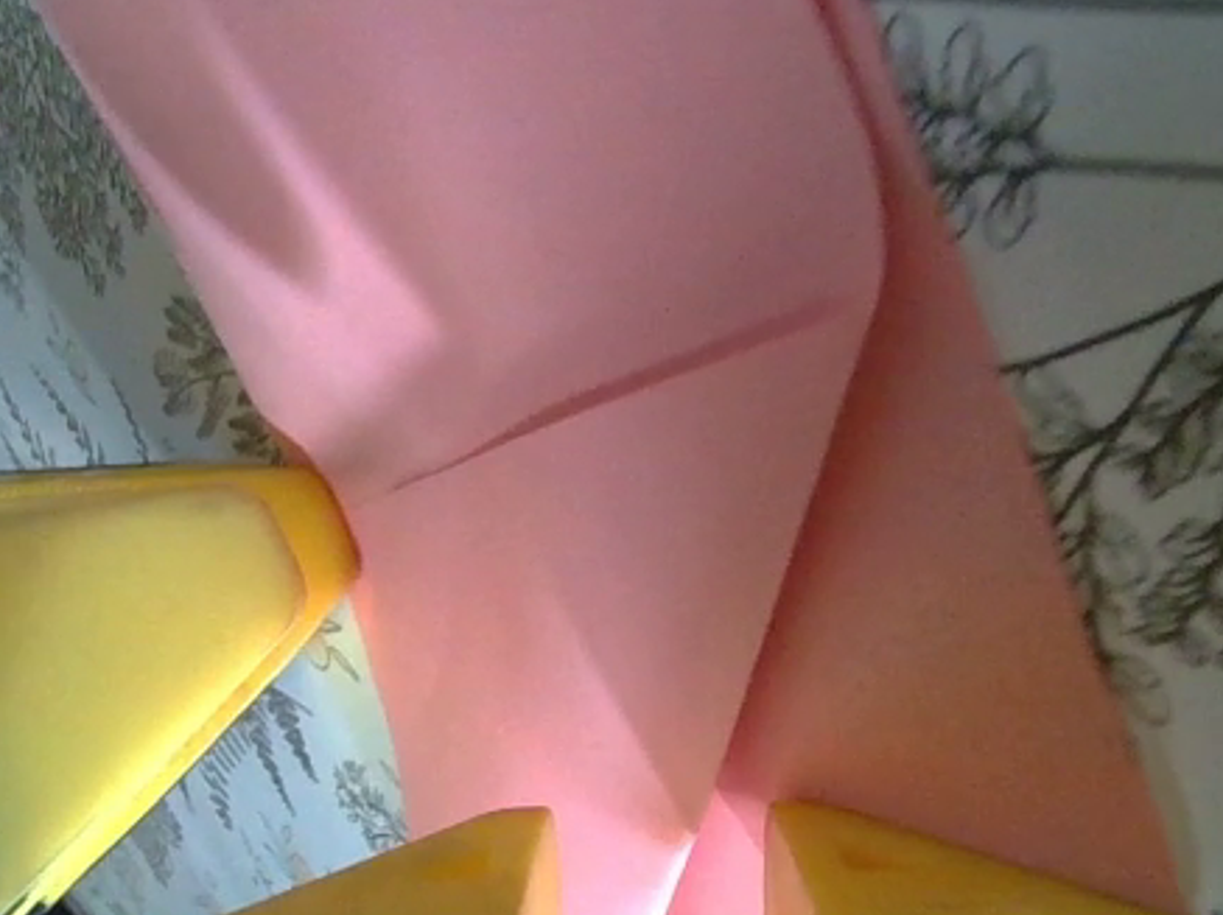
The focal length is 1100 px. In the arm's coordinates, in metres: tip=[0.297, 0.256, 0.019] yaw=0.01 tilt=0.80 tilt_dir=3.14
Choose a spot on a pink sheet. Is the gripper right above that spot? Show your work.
Pink sheet: pixel (488, 79)
Spot straight below the gripper: (717, 815)
Error right in the picture ≈ -0.023 m
Error up in the picture ≈ 0.061 m
Picture right, in the arm's axes = (cos(yaw), sin(yaw)) = (cos(0.01), sin(0.01)) = (1.000, 0.010)
Picture up, in the arm's axes = (-sin(yaw), cos(yaw)) = (-0.010, 1.000)
Move = error right · picture right + error up · picture up = -0.023 · (1.000, 0.010) + 0.061 · (-0.010, 1.000) = (-0.024, 0.061) m
Goal = tip + move = (0.297, 0.256) + (-0.024, 0.061) = (0.273, 0.317) m
Distance to move = √((-0.024)² + 0.061²) = 0.066 m
Lined up (within 0.02 m)? 0.066 ≥ 0.02, so no
